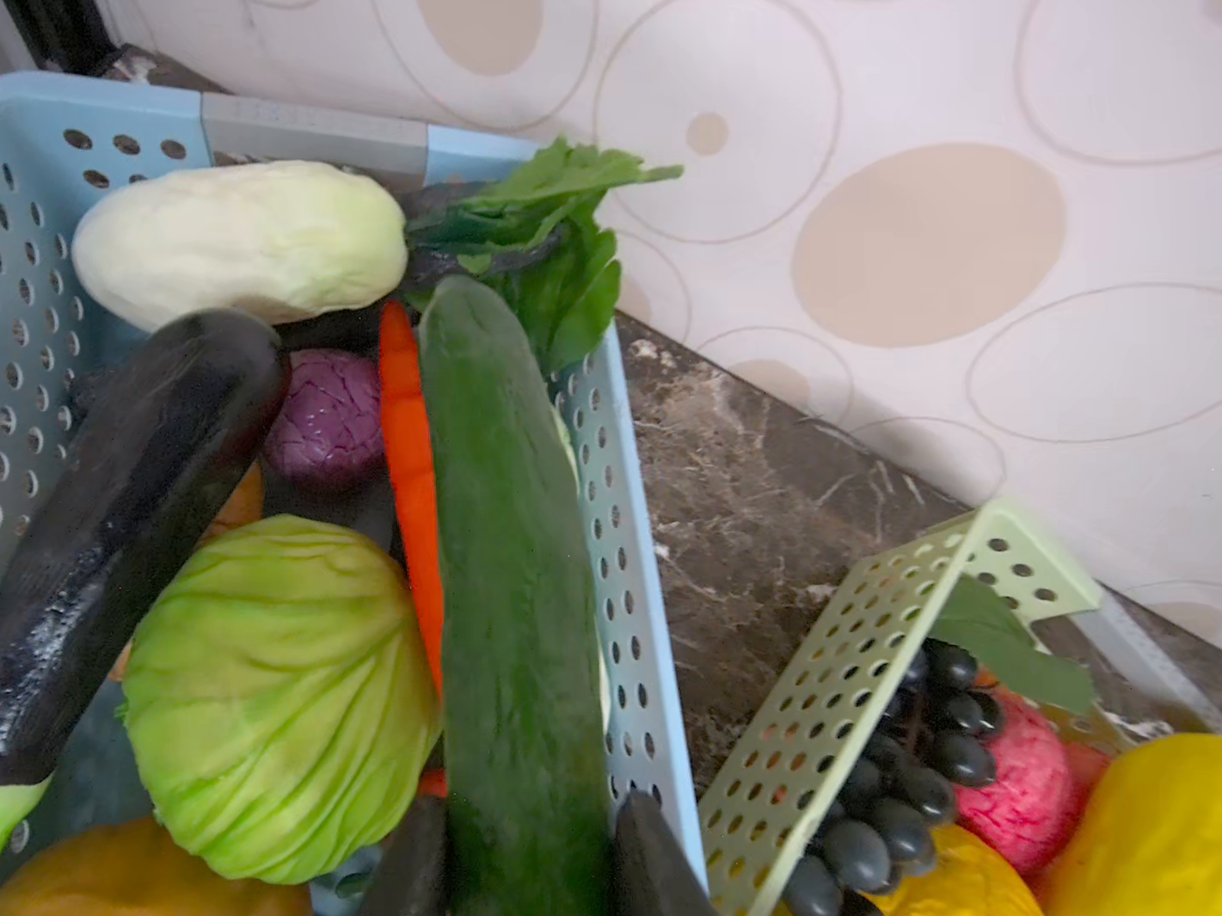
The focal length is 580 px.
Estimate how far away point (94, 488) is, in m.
0.154
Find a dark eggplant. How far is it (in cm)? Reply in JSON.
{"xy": [165, 448], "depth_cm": 16.2}
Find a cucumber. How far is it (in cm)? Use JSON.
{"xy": [520, 635], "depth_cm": 8.8}
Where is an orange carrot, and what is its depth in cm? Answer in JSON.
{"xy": [406, 427], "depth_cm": 20.1}
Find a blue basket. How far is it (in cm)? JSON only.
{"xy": [62, 137], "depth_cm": 20.0}
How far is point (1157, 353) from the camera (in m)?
0.264
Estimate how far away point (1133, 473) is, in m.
0.321
